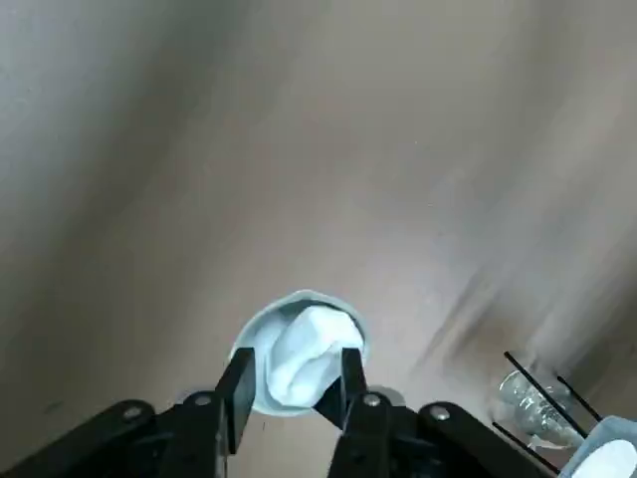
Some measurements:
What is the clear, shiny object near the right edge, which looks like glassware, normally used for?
Probably holding liquids or other contents

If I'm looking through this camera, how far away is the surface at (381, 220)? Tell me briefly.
Approximately 14.7 inches.

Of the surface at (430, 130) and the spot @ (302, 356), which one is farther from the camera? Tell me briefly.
Probably the surface at (430, 130).

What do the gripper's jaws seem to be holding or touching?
A pale, round cup-like object with something white inside

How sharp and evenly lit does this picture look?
It is somewhat soft and low in detail, with uneven light leaving streaky shadows and bright patches on the surface.

